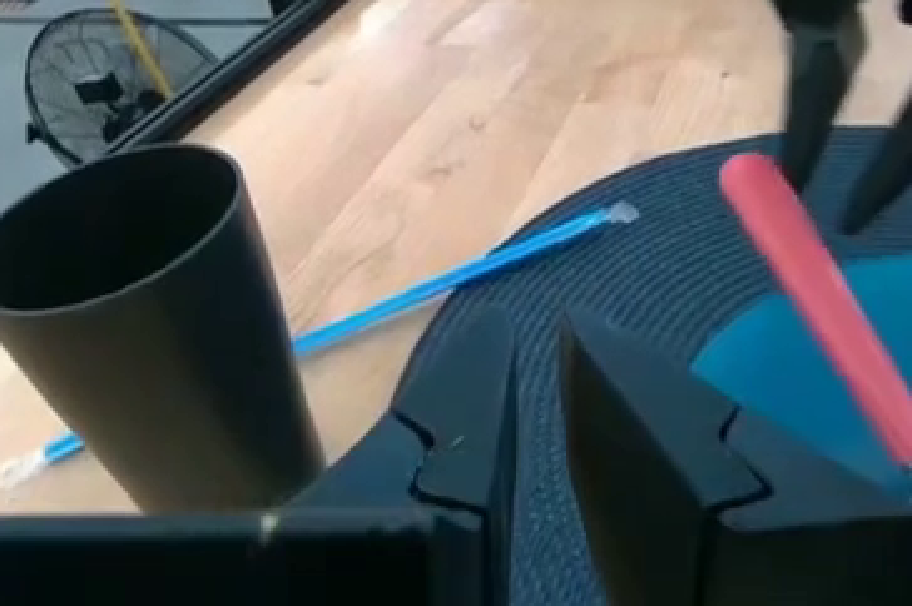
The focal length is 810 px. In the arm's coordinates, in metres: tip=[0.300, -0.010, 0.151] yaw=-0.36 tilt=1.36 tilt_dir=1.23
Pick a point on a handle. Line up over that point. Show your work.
Handle: at (828, 326)
Where the gripper would land: below the picture
Gap right in the picture ≈ 0.082 m
Gap up in the picture ≈ 0.083 m
Picture right, in the arm's axes = (cos(yaw), sin(yaw)) = (cos(-0.36), sin(-0.36)) = (0.936, -0.352)
Picture up, in the arm's axes = (-sin(yaw), cos(yaw)) = (0.352, 0.936)
Move = gap right * picture right + gap up * picture up = 0.082 * (0.936, -0.352) + 0.083 * (0.352, 0.936) = (0.106, 0.049) m
Target = tip + move = (0.300, -0.010) + (0.106, 0.049) = (0.406, 0.039) m
Length of the move = sqrt(0.106^2 + 0.049^2) = 0.117 m
Already lined up (within 0.02 m)? 0.117 >= 0.02, so no
